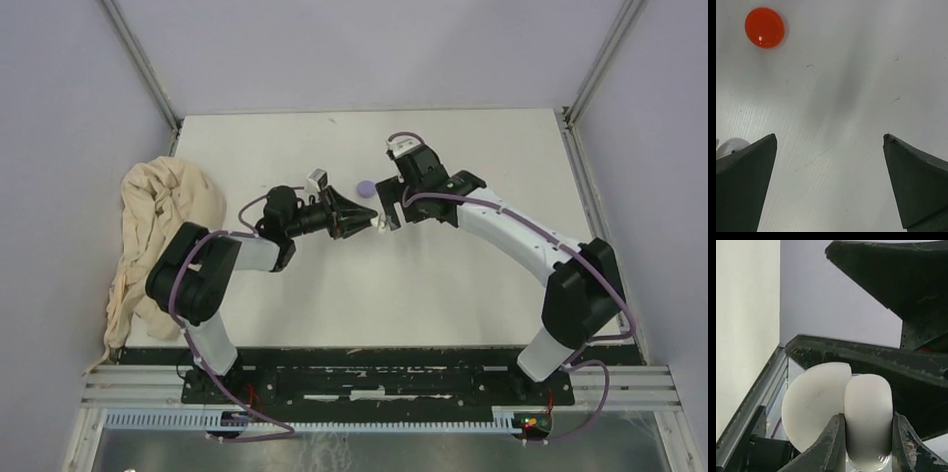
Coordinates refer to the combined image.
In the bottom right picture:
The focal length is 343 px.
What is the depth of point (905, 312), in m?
0.250
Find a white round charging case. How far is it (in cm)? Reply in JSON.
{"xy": [852, 397], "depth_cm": 13.6}
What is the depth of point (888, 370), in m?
0.157
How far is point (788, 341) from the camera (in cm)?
79.3
